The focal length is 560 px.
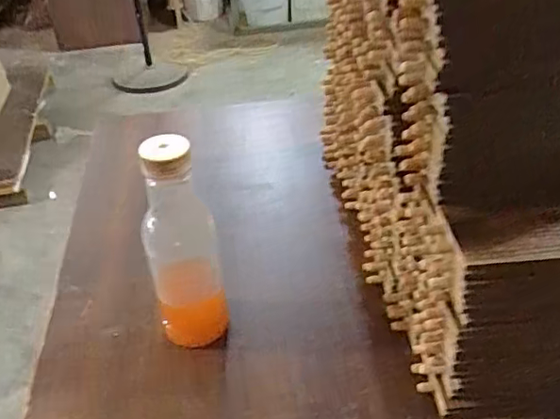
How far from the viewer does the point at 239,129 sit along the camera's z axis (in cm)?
82.6

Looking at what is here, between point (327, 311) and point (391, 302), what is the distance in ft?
0.223

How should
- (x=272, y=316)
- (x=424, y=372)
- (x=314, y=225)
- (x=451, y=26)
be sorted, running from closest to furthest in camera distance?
(x=451, y=26) < (x=424, y=372) < (x=272, y=316) < (x=314, y=225)

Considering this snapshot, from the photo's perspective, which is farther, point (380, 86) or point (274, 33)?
point (274, 33)

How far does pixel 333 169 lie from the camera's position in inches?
28.89

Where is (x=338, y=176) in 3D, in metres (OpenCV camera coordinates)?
(0.074, -0.042, 0.711)

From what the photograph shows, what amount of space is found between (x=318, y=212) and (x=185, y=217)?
239mm

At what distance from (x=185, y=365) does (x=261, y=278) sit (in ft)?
0.450

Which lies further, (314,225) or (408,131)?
(314,225)

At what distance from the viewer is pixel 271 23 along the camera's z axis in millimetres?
2608

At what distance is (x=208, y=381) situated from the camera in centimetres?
50.6

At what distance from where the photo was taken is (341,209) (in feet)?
2.234

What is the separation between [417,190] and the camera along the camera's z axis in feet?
1.502

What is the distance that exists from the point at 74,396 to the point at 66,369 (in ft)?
0.109

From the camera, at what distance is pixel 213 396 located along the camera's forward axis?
1.623ft

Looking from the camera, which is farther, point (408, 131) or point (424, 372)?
point (424, 372)

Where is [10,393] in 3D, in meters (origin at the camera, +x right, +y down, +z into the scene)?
(-0.667, 0.455, 1.394)

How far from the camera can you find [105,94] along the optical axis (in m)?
2.744

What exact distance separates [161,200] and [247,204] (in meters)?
0.248

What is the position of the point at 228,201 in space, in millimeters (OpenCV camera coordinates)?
(-64, -9, 702)

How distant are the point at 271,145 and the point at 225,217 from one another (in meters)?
0.156

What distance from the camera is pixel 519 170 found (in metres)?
0.406

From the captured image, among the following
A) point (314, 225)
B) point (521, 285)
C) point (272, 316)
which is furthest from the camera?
point (314, 225)
